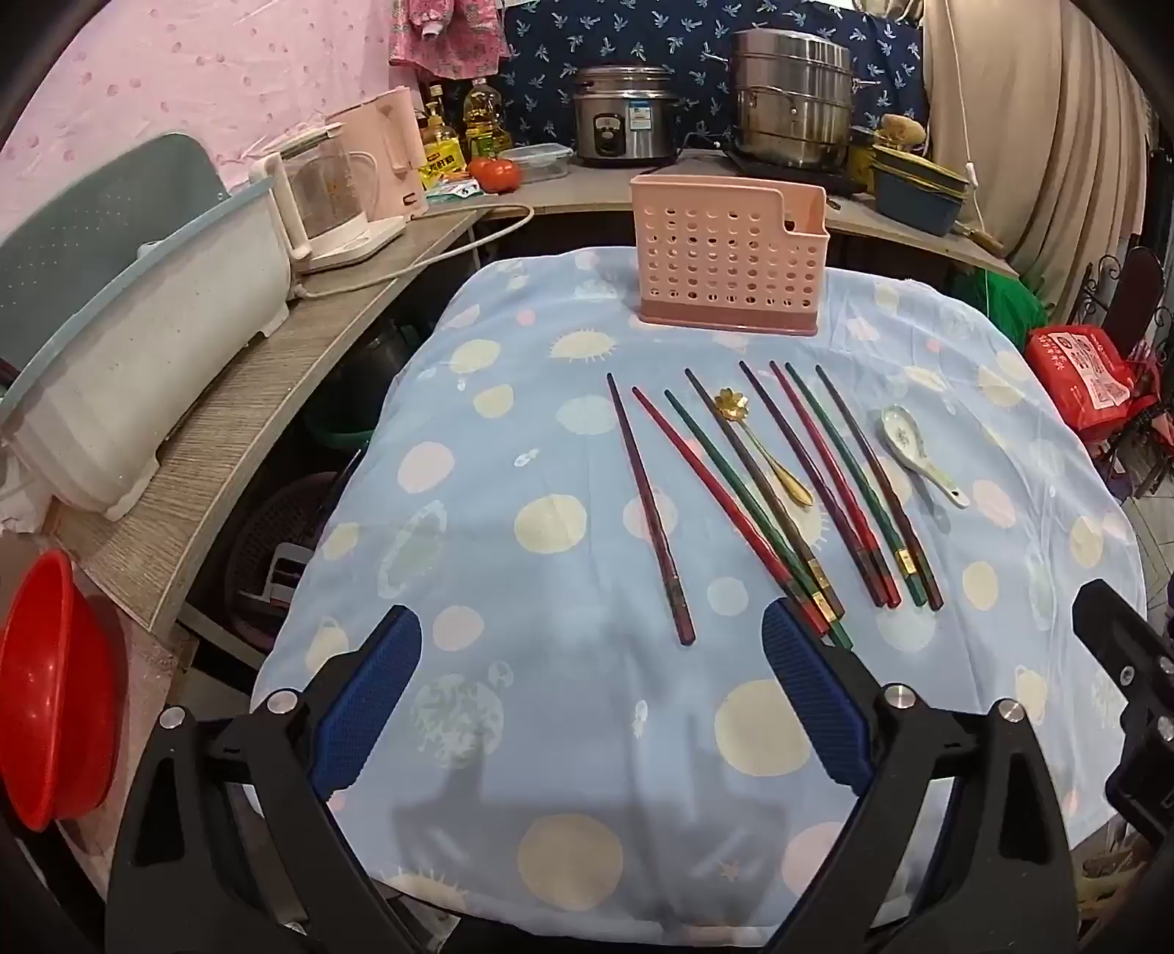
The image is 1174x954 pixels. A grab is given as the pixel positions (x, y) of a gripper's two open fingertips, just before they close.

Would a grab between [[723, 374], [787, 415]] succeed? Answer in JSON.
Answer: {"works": false, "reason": "misses"}

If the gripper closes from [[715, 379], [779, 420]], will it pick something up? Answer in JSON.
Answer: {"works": false, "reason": "slips"}

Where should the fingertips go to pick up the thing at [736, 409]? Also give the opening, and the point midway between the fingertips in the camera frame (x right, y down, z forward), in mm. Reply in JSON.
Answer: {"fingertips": [[712, 392], [750, 423]], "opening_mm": 45, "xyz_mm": [112, -54, 340]}

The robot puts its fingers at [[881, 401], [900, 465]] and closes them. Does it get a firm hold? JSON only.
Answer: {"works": false, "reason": "slips"}

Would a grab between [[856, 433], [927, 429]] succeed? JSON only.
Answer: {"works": true}

